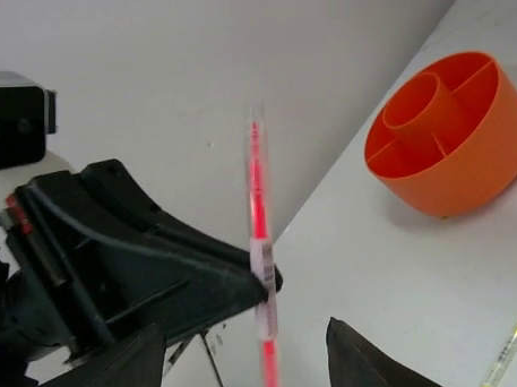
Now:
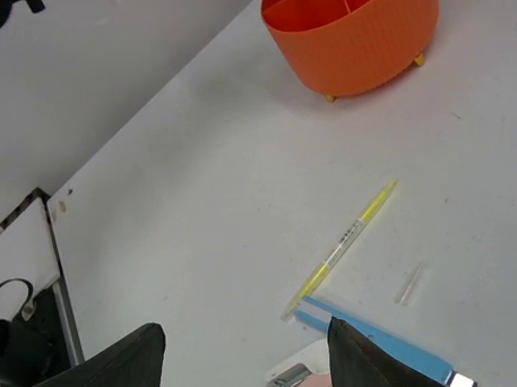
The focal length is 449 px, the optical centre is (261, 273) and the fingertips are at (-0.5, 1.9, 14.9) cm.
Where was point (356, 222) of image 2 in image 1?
[511, 338]
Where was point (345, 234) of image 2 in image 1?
[502, 352]
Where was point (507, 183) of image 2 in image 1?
out of view
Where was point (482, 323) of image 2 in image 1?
out of view
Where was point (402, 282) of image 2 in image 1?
out of view
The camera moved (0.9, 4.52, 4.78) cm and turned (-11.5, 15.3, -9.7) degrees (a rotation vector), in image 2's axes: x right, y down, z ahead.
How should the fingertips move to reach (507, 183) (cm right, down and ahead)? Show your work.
Same point in image 1: out of view, so can't triangulate
Estimated depth ≈ 32.1 cm
Right of the camera ≈ 17.8 cm
Down from the camera ≈ -6.5 cm
Offset = (right, down, depth) - fingertips = (17.8, -6.5, 32.1) - (-0.5, 1.9, 14.9) = (18.3, -8.4, 17.2) cm
Would closing now pinch that exact spot? no
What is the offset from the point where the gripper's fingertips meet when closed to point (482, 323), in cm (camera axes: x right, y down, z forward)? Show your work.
Same point in image 1: out of view, so can't triangulate
Estimated depth ≈ 28.9 cm
Right of the camera ≈ 14.4 cm
Down from the camera ≈ 3.2 cm
Offset = (right, down, depth) - fingertips = (14.4, 3.2, 28.9) - (-0.5, 1.9, 14.9) = (14.9, 1.3, 14.0) cm
Would closing now pinch that exact spot? no
